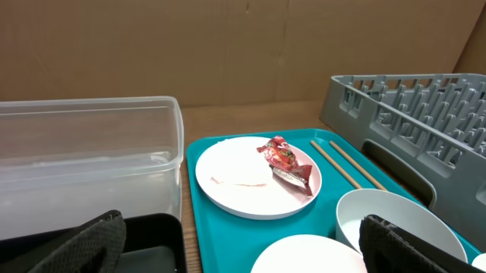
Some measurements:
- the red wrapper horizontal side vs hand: right
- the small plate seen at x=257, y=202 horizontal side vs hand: right
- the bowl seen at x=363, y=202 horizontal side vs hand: right
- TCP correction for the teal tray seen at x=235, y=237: left: 9mm, then down: 160mm
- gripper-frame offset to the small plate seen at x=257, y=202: right: 18mm, then down: 154mm, then forward: 190mm
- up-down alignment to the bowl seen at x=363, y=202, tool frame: down: 134mm
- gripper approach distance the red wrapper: 266mm
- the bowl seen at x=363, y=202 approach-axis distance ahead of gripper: 167mm
